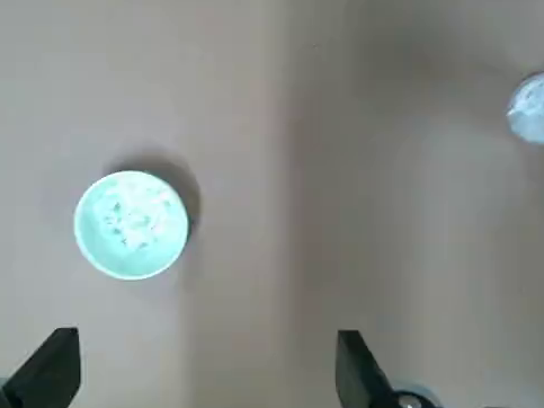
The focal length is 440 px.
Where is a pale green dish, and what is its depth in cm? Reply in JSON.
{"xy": [131, 216], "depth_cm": 57.1}
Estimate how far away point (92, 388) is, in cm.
61.6
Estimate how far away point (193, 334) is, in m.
0.61
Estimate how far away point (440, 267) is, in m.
0.60
